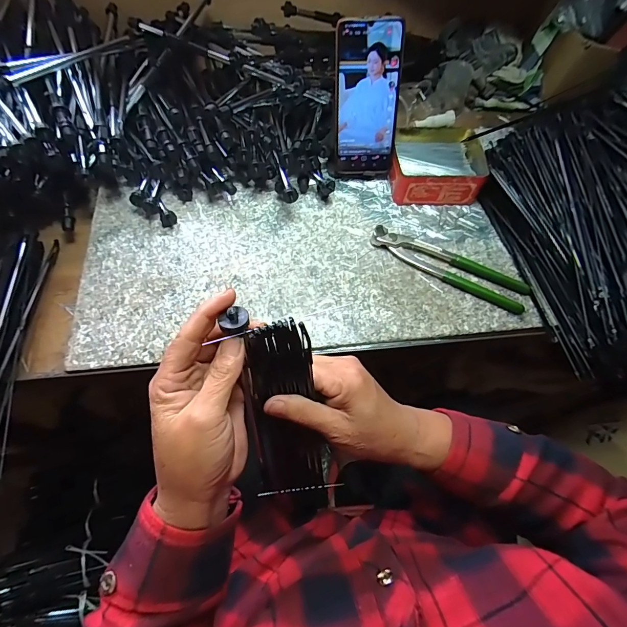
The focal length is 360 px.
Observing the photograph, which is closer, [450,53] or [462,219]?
[462,219]

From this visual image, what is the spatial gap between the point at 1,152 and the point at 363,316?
1.447ft

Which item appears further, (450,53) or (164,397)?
(450,53)

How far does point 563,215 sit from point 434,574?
0.42m

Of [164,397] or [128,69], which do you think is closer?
[164,397]

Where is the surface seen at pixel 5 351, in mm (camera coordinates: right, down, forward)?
(-329, 41, 381)

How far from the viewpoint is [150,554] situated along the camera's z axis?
223mm

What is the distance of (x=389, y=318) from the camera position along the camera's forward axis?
42.1 centimetres

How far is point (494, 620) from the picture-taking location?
220 mm

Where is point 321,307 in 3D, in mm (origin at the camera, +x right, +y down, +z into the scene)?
(9, -7, 422)

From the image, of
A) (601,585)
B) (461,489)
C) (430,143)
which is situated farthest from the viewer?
(430,143)

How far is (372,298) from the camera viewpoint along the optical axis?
431mm

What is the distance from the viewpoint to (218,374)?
0.23 meters

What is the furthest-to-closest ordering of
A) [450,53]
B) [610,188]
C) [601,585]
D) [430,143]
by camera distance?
1. [450,53]
2. [430,143]
3. [610,188]
4. [601,585]

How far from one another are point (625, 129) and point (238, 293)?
1.713 ft

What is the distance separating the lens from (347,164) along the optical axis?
498 mm

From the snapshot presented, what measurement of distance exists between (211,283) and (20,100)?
1.090 feet

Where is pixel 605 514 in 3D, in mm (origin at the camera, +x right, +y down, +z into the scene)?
(227, 157, 277)

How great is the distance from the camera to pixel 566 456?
30.5cm

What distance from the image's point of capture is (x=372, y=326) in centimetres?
41.4

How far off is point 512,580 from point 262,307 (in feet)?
1.05

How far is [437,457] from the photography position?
283 millimetres

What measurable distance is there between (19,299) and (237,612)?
0.43 metres
